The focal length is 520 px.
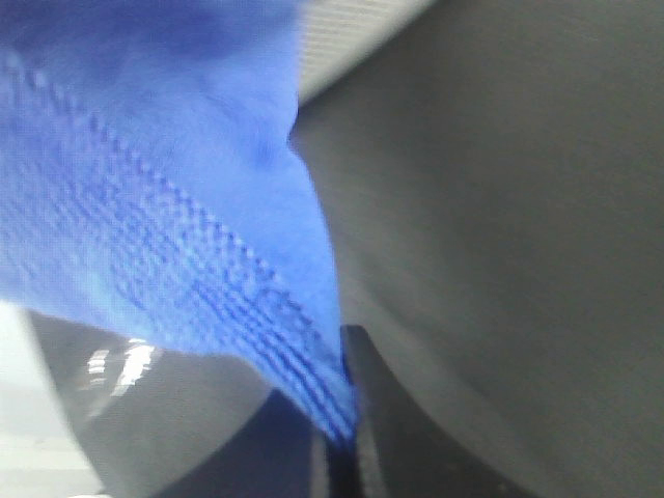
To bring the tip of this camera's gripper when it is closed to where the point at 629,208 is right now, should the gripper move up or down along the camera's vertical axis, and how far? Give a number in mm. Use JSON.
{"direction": "up", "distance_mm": 46}

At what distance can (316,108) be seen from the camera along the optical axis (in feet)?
1.448

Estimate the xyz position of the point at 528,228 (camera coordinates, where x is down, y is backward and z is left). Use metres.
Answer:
(-0.002, -0.357, -0.134)

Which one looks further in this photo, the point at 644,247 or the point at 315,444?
the point at 644,247

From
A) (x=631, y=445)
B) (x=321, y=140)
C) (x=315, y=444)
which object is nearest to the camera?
(x=315, y=444)

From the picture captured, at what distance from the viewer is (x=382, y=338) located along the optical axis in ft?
1.191

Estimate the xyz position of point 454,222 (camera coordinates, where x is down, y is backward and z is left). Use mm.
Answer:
(-6, -373, -88)

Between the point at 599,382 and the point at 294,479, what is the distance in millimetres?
309

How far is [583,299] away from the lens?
33.3 centimetres

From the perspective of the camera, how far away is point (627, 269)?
33.1 cm

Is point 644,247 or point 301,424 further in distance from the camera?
point 644,247

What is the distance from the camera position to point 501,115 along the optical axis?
0.388 metres

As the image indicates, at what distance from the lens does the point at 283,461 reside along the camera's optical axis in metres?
0.068

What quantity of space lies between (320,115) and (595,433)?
0.989 ft

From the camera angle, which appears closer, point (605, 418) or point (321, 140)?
point (605, 418)

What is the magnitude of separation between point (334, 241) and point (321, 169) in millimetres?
63

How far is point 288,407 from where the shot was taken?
8.4cm

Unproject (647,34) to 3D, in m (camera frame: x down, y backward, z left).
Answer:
(-0.140, -0.374, -0.225)

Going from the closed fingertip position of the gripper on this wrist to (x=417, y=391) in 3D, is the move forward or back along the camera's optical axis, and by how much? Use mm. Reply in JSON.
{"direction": "forward", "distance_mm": 225}

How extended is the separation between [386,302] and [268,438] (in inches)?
11.80

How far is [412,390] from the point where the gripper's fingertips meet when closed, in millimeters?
244

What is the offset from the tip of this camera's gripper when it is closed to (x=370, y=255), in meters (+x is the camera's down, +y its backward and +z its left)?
(-0.013, -0.263, -0.028)

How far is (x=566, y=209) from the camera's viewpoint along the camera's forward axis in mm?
354

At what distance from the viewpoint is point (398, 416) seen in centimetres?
8.1

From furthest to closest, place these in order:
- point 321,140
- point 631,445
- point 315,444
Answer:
point 321,140
point 631,445
point 315,444

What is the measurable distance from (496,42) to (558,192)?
0.134m

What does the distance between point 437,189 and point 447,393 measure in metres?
0.144
